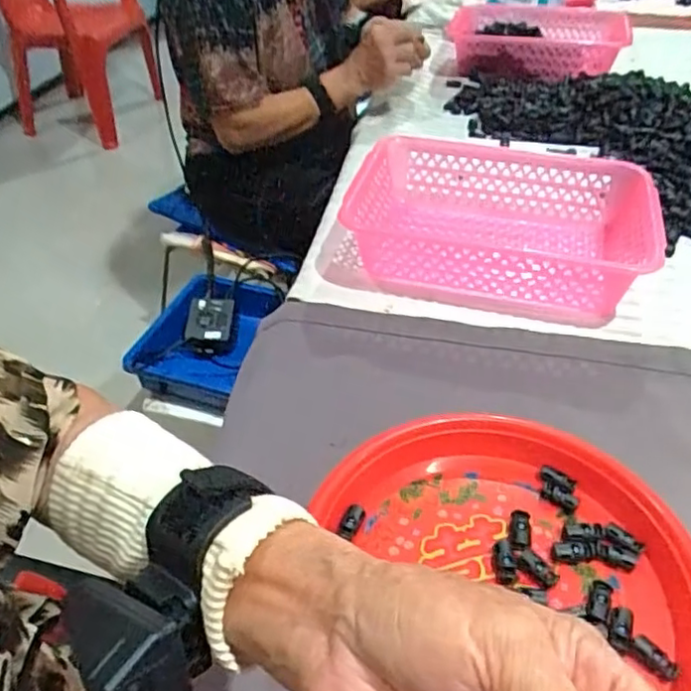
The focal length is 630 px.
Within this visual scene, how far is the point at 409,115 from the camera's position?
1087mm

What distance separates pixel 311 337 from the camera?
616mm

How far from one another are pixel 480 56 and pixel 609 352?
0.770m

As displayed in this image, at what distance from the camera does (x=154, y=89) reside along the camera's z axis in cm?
231.8

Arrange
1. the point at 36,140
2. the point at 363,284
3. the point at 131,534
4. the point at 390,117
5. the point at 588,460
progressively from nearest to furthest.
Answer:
the point at 131,534 → the point at 588,460 → the point at 363,284 → the point at 390,117 → the point at 36,140

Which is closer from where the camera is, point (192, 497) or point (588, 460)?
point (192, 497)

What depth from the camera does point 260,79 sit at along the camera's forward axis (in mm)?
935

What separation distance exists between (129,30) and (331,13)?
1.484 metres

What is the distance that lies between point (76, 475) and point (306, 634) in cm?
14.5

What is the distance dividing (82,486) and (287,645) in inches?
5.31

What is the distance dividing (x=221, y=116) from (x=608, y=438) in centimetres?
71.9

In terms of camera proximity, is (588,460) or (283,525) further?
(588,460)

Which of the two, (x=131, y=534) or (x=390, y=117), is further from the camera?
(x=390, y=117)

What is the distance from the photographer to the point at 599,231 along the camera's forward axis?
0.748 metres

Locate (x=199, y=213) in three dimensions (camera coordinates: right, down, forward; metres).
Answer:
(-0.272, -0.244, 1.169)

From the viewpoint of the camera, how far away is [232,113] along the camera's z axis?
0.931 meters

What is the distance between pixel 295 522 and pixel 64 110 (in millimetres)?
2190

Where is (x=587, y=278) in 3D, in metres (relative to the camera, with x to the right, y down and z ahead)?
(0.229, -0.063, 0.597)

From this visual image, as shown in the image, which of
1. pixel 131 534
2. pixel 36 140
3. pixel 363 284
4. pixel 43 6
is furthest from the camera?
pixel 36 140

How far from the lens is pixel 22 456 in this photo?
0.286 m

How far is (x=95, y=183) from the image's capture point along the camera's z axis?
2.103 meters

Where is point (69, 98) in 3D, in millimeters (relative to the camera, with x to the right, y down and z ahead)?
(-890, -797, 2038)

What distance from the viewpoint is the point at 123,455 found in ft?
0.960
